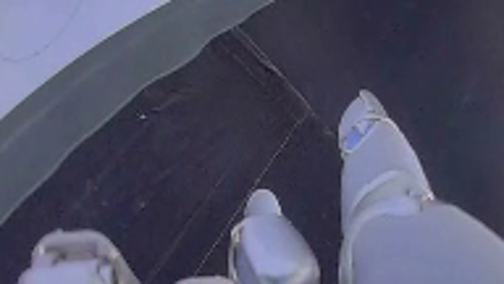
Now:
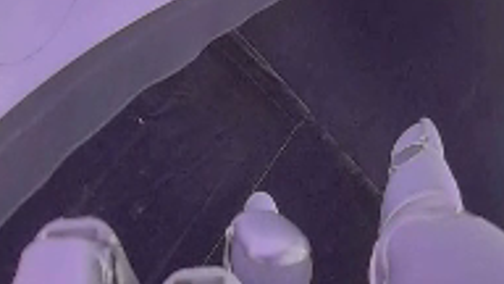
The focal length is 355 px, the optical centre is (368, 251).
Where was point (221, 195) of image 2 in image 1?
[224, 189]
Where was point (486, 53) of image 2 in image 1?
[487, 51]
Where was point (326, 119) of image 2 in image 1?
[327, 115]
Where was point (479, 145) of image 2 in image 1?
[479, 142]
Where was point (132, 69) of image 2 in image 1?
[136, 65]
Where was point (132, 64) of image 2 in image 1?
[136, 60]
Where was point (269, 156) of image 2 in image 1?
[270, 151]
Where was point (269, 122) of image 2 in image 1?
[270, 118]
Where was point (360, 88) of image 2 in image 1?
[361, 84]
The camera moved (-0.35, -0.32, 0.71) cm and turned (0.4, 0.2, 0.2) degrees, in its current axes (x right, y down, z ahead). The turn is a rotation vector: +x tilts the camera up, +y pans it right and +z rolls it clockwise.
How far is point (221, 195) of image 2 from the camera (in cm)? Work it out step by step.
In image 1: (224, 189)
Lens distortion: too large to triangulate
Estimated depth ≈ 89.9 cm
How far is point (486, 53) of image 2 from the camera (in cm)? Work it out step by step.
In image 1: (487, 51)
Lens distortion: too large to triangulate
Estimated depth ≈ 99.3 cm
